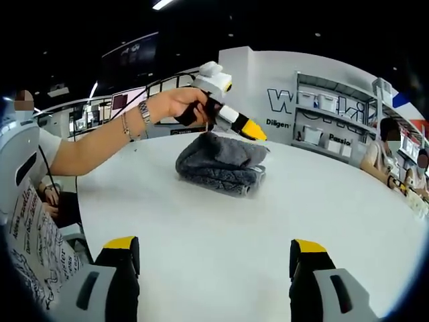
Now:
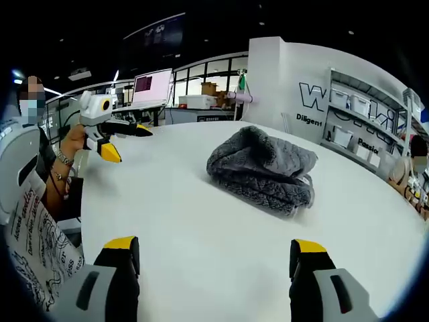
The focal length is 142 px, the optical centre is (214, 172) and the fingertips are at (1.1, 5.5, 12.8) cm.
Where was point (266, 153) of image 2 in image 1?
[216, 149]
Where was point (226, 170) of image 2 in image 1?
[190, 166]
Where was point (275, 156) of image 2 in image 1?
[222, 150]
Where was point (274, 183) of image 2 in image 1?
[226, 171]
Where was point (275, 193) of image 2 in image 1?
[227, 178]
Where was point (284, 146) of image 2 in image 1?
[230, 142]
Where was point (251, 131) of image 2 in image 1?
[206, 135]
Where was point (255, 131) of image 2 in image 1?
[208, 134]
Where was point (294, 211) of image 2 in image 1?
[244, 190]
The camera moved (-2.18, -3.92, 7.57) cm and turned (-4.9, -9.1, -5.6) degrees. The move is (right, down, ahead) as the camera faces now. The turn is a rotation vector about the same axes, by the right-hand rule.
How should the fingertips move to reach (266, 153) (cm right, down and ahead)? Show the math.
Match in image 1: (216, 149)
Lens distortion: too large to triangulate
Depth ≈ 19.3 cm
Right of the camera ≈ 7.4 cm
Down from the camera ≈ -2.6 cm
From the fingertips = (right, down, depth) - fingertips = (7.4, -2.6, 19.3) - (1.1, 5.5, 12.8) = (6.3, -8.1, 6.5) cm
Between the fingers? no
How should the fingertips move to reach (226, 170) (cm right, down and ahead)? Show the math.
Match in image 1: (190, 166)
Lens distortion: small
Without the rotation = (190, 166) rotated by (4.9, 9.1, 5.6) degrees = (214, 153)
Shift in y = 153 - 170 = -17 px
Pixels from centre = 153 - 172 = -19 px
Depth = (focal length * move down - pixels from centre * move ahead) / shift = (142 * (-3.92) - (-19) * 7.57) / (-17) = (-556.64 - (-143.83)) / (-17) = -412.81 / (-17) = 24.3 cm
Right of the camera = (x - centre x) * depth / focal length = (226 - 214) * 24.3 / 142 = 2.1 cm
Down from the camera = (y - centre y) * depth / focal length = (170 - 172) * 24.3 / 142 = -0.3 cm
From the fingertips = (right, down, depth) - fingertips = (2.1, -0.3, 24.3) - (1.1, 5.5, 12.8) = (1.0, -5.8, 11.5) cm
Between the fingers? no
